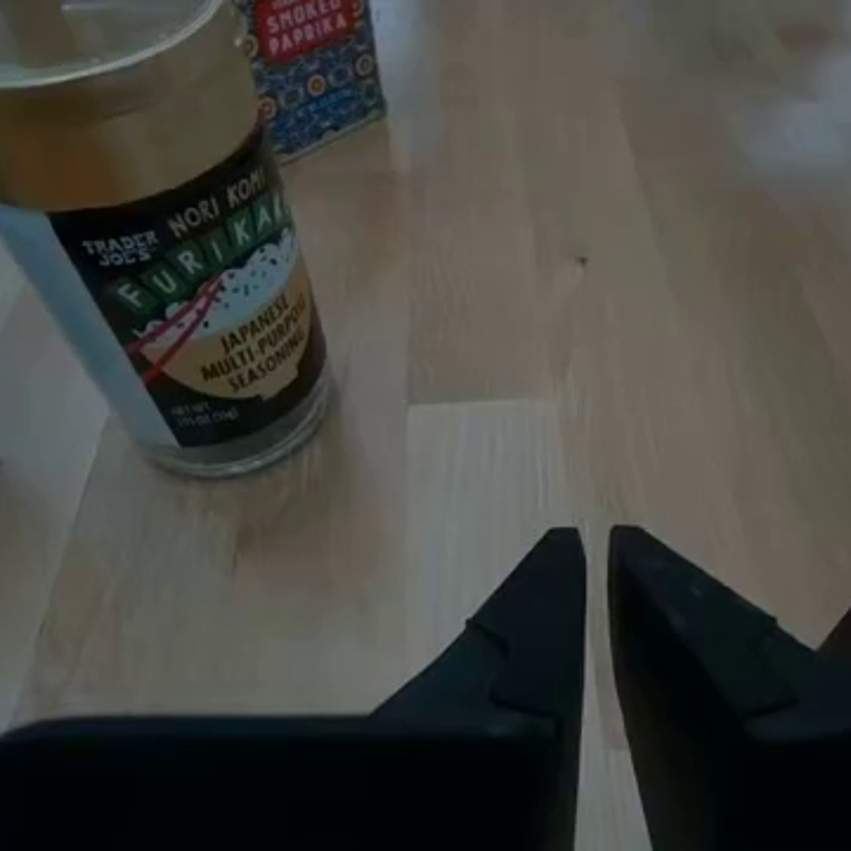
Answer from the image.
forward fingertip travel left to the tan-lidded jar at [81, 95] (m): 0.045
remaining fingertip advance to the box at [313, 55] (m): 0.222
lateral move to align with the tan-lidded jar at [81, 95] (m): 0.085 left
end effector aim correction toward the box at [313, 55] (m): 0.089 left / 0.086 up
